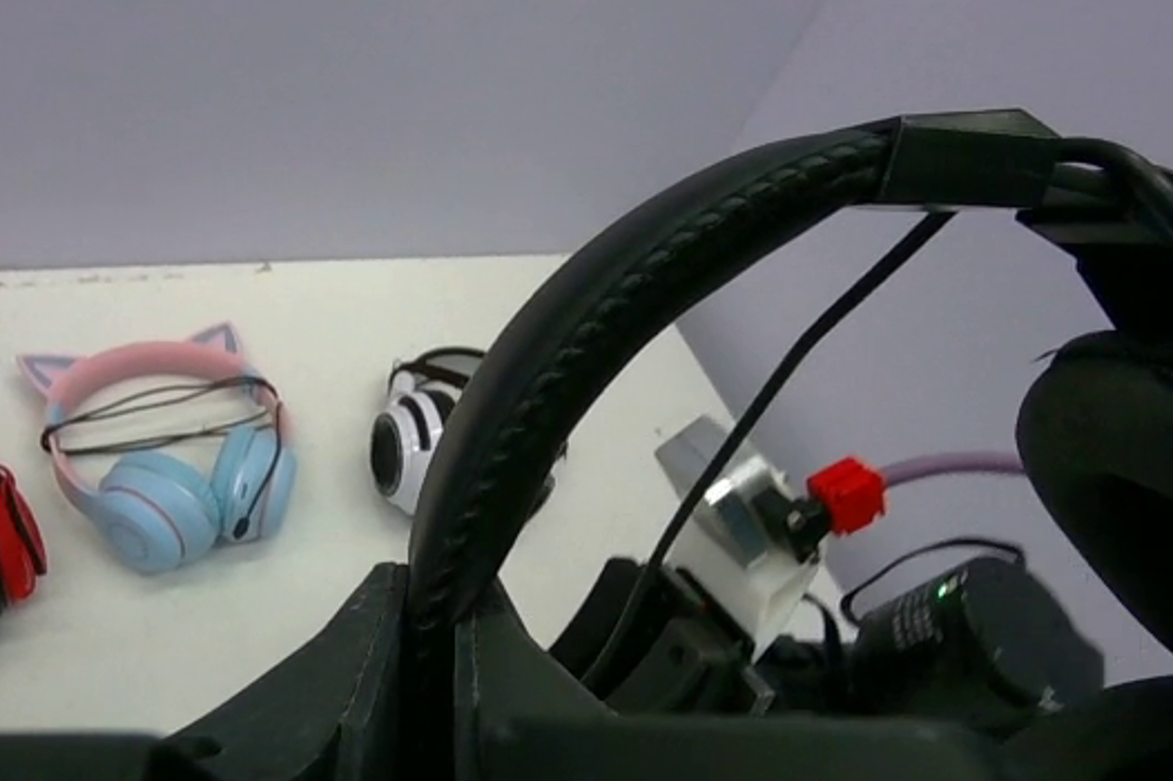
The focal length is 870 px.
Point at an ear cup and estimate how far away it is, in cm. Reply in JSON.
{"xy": [157, 509], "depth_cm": 56.7}
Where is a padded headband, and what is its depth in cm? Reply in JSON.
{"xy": [92, 375], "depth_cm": 66.7}
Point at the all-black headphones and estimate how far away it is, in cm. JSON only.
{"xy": [1098, 416], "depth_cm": 14.4}
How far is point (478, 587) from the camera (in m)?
0.120
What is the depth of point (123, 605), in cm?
59.9
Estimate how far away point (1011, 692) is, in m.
0.274
